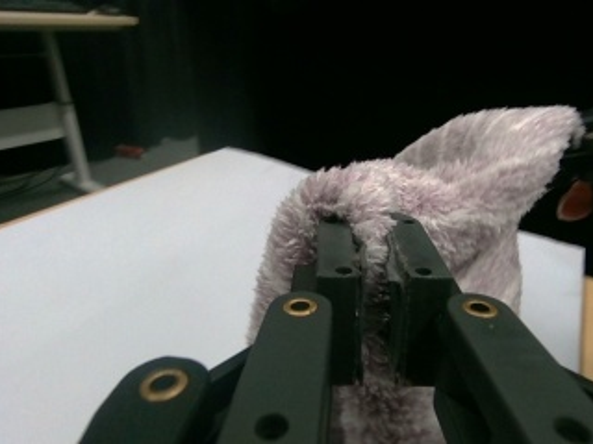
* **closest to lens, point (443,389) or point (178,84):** Point (443,389)
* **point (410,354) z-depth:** 8.0 centimetres
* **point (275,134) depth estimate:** 135.0 centimetres
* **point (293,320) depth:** 6.8 centimetres
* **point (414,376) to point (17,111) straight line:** 190.4 centimetres
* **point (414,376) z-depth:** 8.2 centimetres
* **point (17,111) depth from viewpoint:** 158.9 centimetres
